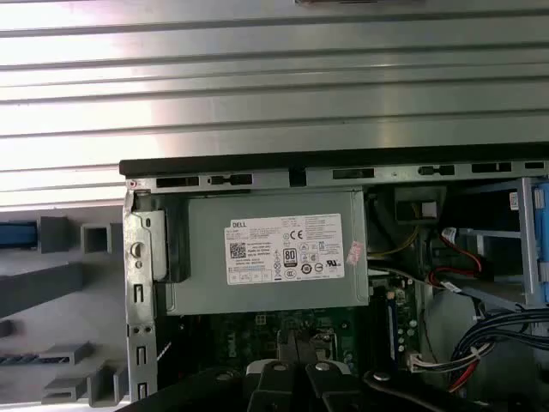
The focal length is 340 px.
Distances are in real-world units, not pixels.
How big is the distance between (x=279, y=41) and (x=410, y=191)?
0.830 ft

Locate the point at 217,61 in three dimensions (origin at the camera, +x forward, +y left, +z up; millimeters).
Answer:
(385, 63, 170)

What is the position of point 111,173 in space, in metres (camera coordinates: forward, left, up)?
(0.380, 0.181, 0.041)

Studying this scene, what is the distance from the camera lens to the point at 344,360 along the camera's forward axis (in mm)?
360

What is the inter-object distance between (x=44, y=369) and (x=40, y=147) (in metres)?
0.245

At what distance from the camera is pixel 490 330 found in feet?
1.011

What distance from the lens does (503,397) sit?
14.85 inches

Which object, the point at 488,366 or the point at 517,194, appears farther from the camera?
the point at 488,366

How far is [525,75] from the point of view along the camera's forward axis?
15.28 inches

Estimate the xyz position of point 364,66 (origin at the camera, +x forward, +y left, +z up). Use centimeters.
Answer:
(38.7, -10.5, 16.5)

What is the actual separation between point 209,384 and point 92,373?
31.1 cm

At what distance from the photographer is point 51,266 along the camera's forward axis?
14.47 inches

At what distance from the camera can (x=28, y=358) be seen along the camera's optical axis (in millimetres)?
350

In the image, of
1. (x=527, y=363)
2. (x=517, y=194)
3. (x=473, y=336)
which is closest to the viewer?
(x=517, y=194)

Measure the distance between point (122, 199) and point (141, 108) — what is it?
0.105m

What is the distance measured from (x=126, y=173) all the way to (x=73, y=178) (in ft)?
0.710

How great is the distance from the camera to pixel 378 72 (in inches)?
15.25

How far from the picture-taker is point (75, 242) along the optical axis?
37.1cm

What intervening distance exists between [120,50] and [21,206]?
209 millimetres

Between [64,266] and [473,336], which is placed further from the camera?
[64,266]

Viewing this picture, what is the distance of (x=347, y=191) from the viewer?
22.5 centimetres

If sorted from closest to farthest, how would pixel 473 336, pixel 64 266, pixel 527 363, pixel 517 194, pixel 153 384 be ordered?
1. pixel 153 384
2. pixel 517 194
3. pixel 473 336
4. pixel 64 266
5. pixel 527 363
